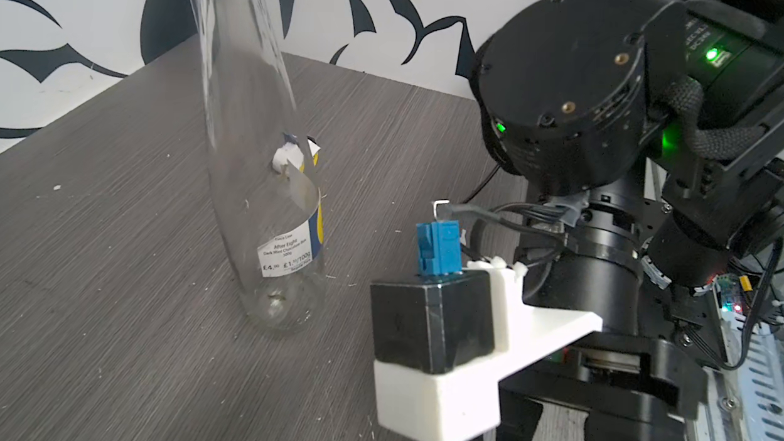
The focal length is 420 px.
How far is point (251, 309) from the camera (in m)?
0.35
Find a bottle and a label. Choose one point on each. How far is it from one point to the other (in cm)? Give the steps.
Bottle: pixel (263, 155), depth ≈ 25.8 cm
Label: pixel (292, 249), depth ≈ 30.0 cm
Gap across the image ≈ 5.6 cm
Depth gap = 30.0 - 25.8 = 4.2 cm
Total distance = √(gap across the image² + depth gap²) = √(5.6² + 4.2²) = 7.0 cm
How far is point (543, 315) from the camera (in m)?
0.16
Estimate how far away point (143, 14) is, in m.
0.67
